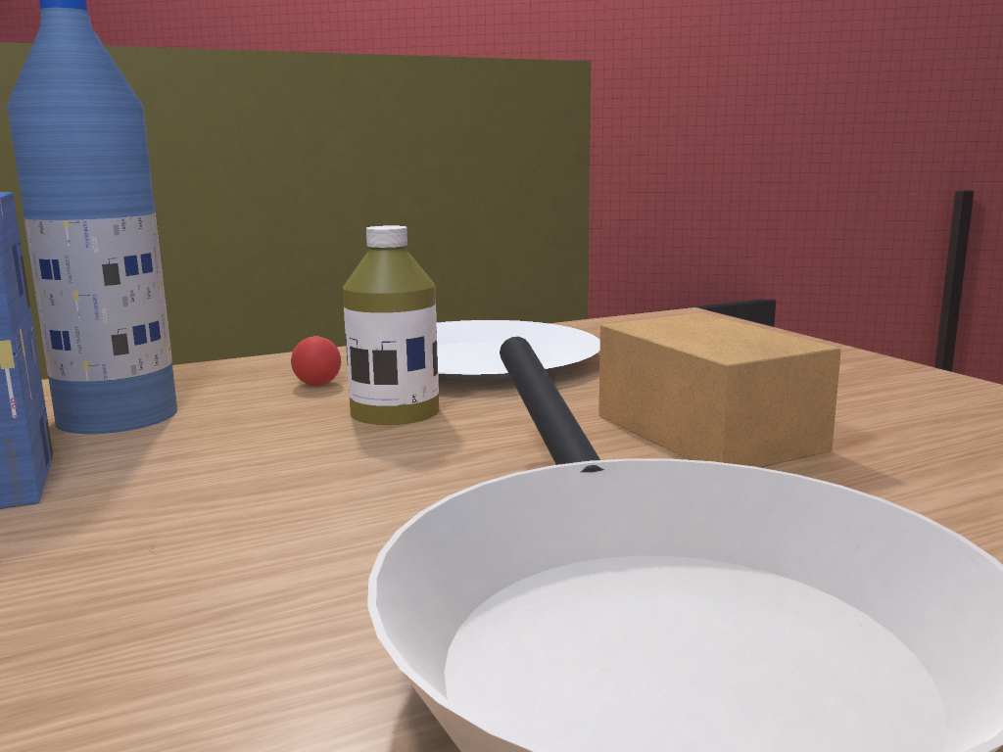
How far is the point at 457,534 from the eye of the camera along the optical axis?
394 mm

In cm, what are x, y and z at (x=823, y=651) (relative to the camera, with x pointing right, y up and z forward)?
(12.8, -11.0, 34.9)

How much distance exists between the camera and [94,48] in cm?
60.4

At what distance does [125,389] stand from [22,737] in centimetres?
36.6

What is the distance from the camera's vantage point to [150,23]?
3414 mm

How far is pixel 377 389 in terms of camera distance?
64.6cm

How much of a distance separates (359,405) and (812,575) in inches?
14.32

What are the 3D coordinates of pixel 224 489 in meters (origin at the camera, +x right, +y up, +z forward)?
(-0.169, -0.069, 0.534)

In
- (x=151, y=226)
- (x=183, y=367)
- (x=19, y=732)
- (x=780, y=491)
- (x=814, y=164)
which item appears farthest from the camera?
(x=814, y=164)

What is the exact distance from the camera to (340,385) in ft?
2.502

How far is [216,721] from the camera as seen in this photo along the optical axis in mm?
318

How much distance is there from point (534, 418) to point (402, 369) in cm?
16.6

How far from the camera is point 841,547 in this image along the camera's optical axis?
0.396 meters

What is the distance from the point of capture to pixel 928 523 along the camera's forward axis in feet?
1.210

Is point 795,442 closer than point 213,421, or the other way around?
point 795,442

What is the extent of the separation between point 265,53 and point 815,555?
0.931m

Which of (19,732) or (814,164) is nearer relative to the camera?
(19,732)
